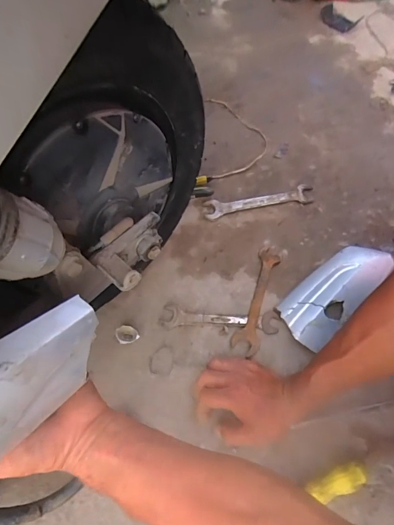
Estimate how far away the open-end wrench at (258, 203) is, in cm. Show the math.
Opposite edges: (205, 206), (312, 189)
Actual size parallel to the image plane ~ 21.0 cm
Apparent size = sqrt((312 - 205)**2 + (206 - 189)**2) = 108 px
Focal length ~ 340 px
Distance from the camera = focal length * actual size / apparent size = 340 * 21.0 / 108 = 66.1 cm
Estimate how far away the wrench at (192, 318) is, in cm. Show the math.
Opposite edges: (162, 313), (278, 320)
Actual size parallel to the image plane ~ 18.8 cm
Apparent size = sqrt((278 - 162)**2 + (320 - 313)**2) = 116 px
Distance from the camera = focal length * actual size / apparent size = 340 * 18.8 / 116 = 55.1 cm
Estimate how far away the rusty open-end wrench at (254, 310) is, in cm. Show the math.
Opposite edges: (279, 256), (246, 357)
Actual size parallel to the image plane ~ 17.7 cm
Apparent size = sqrt((279 - 246)**2 + (357 - 256)**2) = 106 px
Distance from the camera = focal length * actual size / apparent size = 340 * 17.7 / 106 = 56.8 cm
